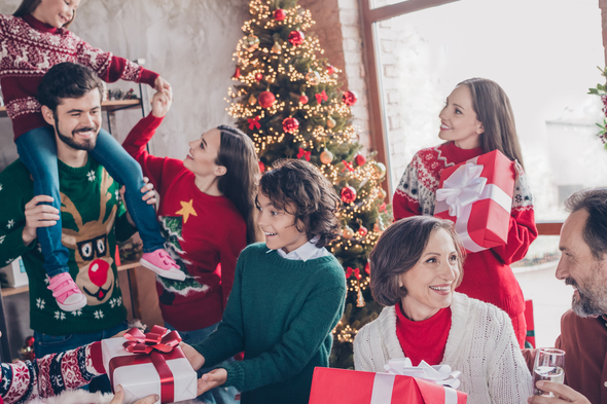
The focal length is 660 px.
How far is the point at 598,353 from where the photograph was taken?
1651mm

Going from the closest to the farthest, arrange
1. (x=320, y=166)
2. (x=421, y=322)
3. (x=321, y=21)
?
(x=421, y=322)
(x=320, y=166)
(x=321, y=21)

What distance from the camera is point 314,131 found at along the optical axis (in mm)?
3945

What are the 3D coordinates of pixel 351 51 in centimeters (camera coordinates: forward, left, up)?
(499, -35, 111)

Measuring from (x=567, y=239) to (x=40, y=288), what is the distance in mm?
1808

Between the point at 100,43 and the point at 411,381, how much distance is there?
138 inches

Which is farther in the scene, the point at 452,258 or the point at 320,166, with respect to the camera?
the point at 320,166

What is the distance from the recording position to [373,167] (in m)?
4.14

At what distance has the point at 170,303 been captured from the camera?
8.71 feet

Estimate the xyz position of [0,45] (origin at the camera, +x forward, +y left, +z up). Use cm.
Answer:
(261, 120, 62)

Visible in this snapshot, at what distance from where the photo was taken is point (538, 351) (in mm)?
1423

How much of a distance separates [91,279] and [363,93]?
123 inches

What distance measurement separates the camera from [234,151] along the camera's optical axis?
2628 mm

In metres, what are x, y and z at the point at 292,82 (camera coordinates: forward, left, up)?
(3.97, 0.07, 0.70)

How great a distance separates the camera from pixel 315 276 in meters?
2.12

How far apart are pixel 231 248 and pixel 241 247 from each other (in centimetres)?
4

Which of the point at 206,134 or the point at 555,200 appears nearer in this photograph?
the point at 206,134

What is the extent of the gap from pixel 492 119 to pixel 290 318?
47.1 inches

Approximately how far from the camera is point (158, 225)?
105 inches

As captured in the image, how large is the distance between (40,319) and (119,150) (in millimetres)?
717

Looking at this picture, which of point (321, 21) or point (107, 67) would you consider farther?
point (321, 21)

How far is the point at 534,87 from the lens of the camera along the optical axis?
14.3ft

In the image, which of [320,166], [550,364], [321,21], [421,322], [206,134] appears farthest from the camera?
[321,21]
